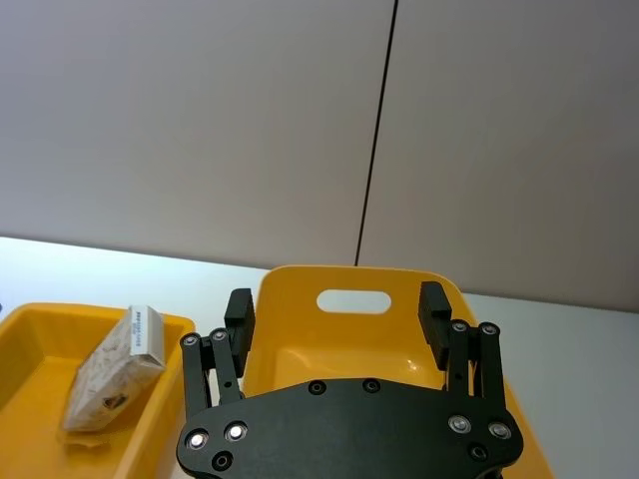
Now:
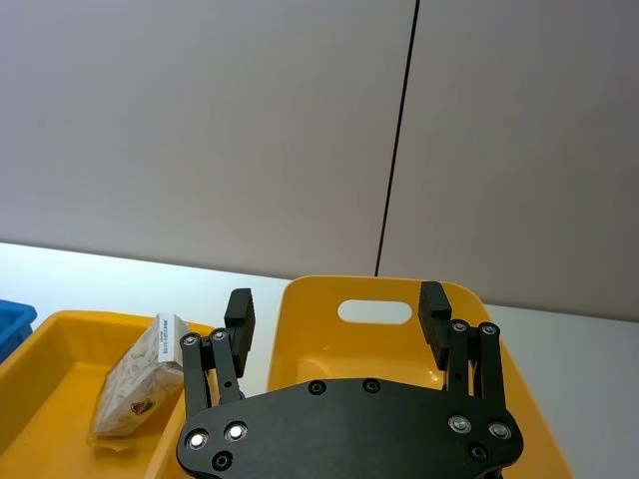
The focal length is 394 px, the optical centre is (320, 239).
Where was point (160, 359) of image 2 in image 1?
[132, 352]
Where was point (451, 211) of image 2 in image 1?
[432, 200]
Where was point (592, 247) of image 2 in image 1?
[568, 237]
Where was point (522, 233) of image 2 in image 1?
[501, 222]
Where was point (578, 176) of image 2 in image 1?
[556, 166]
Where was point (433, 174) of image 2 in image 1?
[414, 163]
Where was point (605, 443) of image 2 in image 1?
[577, 427]
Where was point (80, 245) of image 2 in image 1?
[50, 235]
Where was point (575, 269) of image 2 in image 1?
[552, 259]
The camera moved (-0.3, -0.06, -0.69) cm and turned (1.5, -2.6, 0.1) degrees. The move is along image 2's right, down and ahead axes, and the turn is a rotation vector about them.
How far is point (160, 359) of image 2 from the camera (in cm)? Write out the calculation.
In image 1: (132, 352)
Lens distortion: small
Corrected for the turn = (132, 352) rotated by (-1.5, 2.6, -0.1) degrees = (152, 361)
Parallax in x = 152 - 160 = -8 px, too small to triangulate
Estimated depth ≈ 31.4 cm
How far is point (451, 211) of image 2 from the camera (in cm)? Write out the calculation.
In image 1: (432, 200)
Lens distortion: small
Corrected for the turn = (432, 200) rotated by (-1.5, 2.6, -0.1) degrees = (451, 210)
Parallax in y = 210 - 211 = -1 px, too small to triangulate
Estimated depth ≈ 47.8 cm
